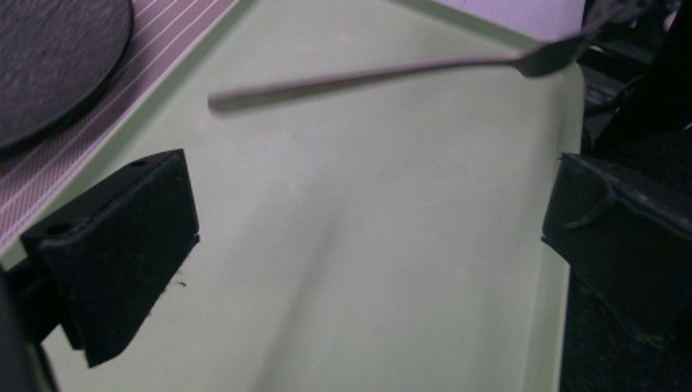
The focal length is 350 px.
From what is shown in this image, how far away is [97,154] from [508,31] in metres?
0.30

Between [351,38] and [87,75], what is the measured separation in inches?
7.01

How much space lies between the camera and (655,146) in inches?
10.29

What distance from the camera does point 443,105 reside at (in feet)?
0.82

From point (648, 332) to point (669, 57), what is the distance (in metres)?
0.42

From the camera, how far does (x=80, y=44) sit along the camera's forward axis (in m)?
0.23

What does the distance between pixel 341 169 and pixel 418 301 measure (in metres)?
0.09

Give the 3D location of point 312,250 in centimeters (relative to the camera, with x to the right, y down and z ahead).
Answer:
(-1.7, 3.0, 19.2)

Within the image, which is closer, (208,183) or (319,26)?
(208,183)

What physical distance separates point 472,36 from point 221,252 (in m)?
0.26

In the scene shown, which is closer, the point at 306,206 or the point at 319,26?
the point at 306,206

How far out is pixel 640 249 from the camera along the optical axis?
6.2 centimetres

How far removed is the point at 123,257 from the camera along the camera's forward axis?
64 mm

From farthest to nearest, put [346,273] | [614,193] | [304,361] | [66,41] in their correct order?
[66,41]
[346,273]
[304,361]
[614,193]

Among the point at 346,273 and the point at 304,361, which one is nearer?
the point at 304,361

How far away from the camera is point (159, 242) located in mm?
74

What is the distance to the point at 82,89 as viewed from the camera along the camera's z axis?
0.673ft

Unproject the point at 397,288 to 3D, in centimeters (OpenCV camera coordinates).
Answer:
(2.8, 4.9, 18.8)

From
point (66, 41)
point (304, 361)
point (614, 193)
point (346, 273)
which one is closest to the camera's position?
point (614, 193)

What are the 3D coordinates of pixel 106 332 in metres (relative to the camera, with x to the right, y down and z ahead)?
(-0.041, 0.024, 0.060)

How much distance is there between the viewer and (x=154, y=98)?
21.6cm

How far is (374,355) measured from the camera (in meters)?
0.17

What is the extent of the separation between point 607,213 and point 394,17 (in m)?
0.27
